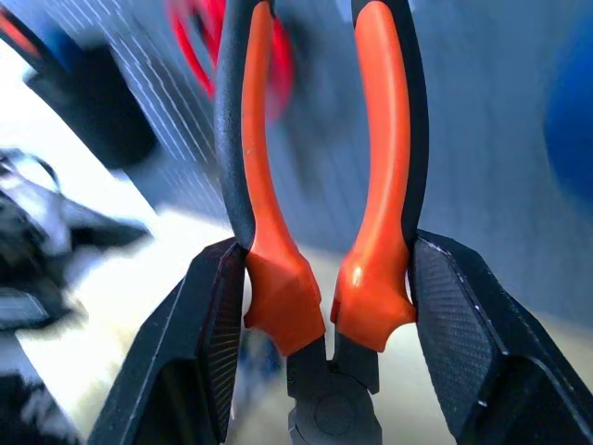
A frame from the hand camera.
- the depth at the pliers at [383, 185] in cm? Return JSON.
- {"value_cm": 8.9}
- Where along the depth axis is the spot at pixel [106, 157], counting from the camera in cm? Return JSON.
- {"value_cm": 34.2}
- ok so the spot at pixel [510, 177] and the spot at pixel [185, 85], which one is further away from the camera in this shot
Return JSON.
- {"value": "spot at pixel [185, 85]"}
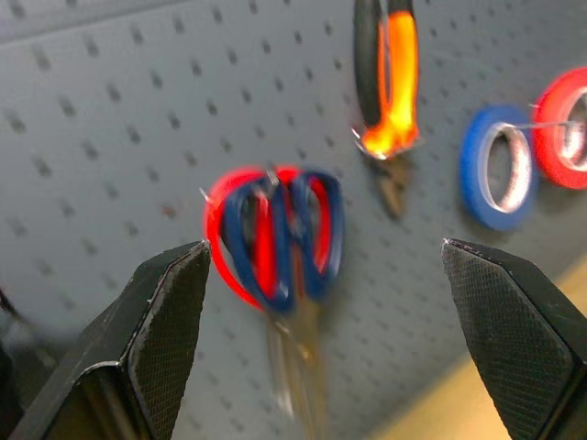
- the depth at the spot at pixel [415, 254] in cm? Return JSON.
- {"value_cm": 31.6}
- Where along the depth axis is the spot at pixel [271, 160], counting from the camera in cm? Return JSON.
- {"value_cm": 24.1}
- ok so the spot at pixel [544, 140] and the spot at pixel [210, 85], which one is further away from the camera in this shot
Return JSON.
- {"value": "spot at pixel [544, 140]"}
